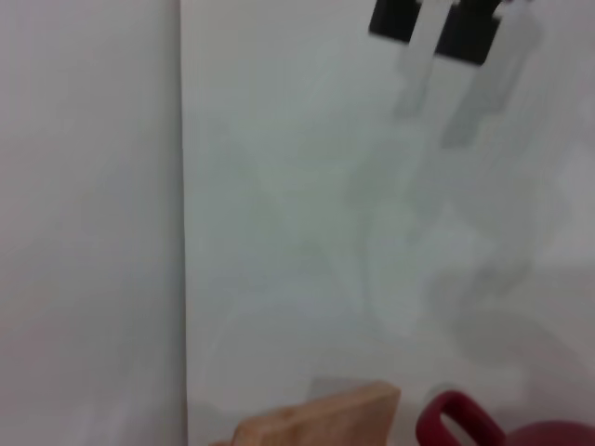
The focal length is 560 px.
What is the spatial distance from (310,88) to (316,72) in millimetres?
11

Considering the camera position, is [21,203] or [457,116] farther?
[21,203]

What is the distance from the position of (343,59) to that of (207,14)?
13.6cm

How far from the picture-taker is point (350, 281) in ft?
1.115

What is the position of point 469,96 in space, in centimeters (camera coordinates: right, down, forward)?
(9.6, -7.0, 30.7)

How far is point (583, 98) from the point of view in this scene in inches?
10.81

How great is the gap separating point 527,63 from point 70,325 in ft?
1.066

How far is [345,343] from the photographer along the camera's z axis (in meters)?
0.338

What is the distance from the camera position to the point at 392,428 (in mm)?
316

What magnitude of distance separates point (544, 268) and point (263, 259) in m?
0.176

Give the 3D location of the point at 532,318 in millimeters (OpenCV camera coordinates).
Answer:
(117, 45, 279)

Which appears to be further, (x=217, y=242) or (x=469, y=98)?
(x=217, y=242)

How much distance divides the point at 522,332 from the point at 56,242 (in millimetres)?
292

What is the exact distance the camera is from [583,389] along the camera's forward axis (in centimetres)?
26.3

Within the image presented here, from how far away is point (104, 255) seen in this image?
0.409 m

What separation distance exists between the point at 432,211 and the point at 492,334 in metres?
0.072

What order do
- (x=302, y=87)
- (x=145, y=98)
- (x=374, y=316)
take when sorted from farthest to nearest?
(x=145, y=98) > (x=302, y=87) > (x=374, y=316)

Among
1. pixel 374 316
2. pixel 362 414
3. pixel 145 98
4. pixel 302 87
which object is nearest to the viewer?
pixel 362 414

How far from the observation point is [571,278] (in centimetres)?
27.0

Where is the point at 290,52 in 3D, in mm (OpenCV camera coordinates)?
(-1, -117, 384)

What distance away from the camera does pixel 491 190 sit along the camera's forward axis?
0.971 ft

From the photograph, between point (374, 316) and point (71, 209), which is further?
point (71, 209)

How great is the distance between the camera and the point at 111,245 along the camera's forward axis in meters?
0.413
